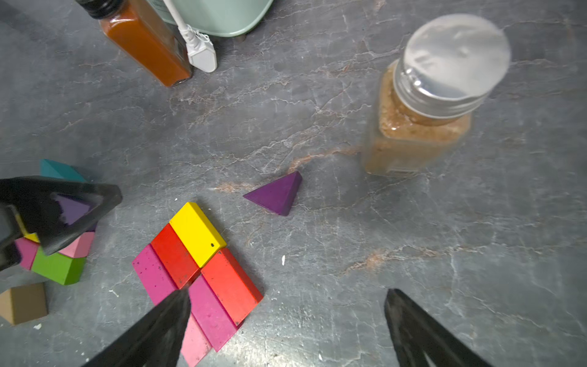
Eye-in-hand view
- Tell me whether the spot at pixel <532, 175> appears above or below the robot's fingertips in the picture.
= above
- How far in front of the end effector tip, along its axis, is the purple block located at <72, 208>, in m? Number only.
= 0.151
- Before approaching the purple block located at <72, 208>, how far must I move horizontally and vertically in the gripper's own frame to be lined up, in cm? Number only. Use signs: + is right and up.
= (-27.0, -5.3)
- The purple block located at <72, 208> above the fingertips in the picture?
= yes
